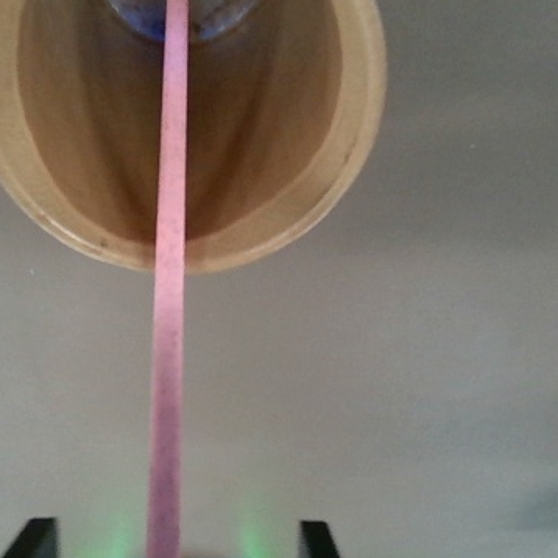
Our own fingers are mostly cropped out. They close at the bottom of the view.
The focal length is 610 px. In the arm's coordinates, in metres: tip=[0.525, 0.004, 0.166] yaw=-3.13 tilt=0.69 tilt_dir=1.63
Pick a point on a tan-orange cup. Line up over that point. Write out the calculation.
Tan-orange cup: at (45, 92)
Spot straight below the gripper: (177, 195)
Error right in the picture ≈ -0.025 m
Error up in the picture ≈ 0.097 m
Picture right, in the arm's axes = (cos(yaw), sin(yaw)) = (cos(-3.13), sin(-3.13)) = (-1.000, -0.012)
Picture up, in the arm's axes = (-sin(yaw), cos(yaw)) = (0.012, -1.000)
Move = error right · picture right + error up · picture up = -0.025 · (-1.000, -0.012) + 0.097 · (0.012, -1.000) = (0.026, -0.097) m
New position = tip + move = (0.525, 0.004) + (0.026, -0.097) = (0.551, -0.093) m
Length of the move = √(0.026² + (-0.097)²) = 0.100 m
Lined up before moving (within 0.02 m)? 0.100 ≥ 0.02, so no
